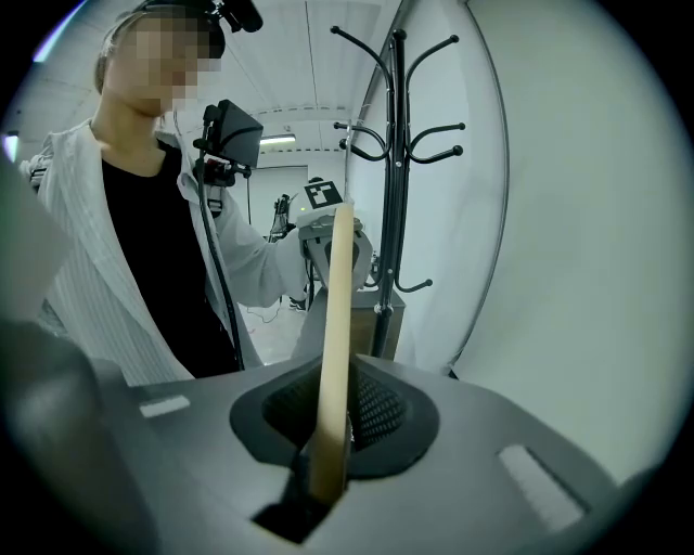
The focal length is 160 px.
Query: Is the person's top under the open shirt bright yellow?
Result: No, the top under the open shirt is black.
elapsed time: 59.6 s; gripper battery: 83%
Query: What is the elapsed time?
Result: The elapsed time is 59.6 s.
Query: Less than 10 cm between the lens and the coat rack at (396, 163)?
Result: no
Query: depth of the spot at (396, 297)
Result: roughly 100.4 cm
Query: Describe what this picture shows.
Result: A fisheye view from a gripper shows a pale wooden bar in front of the camera, with a person in a light striped shirt over a black top and a black coat rack against a pale wall.
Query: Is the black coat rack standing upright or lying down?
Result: Standing upright
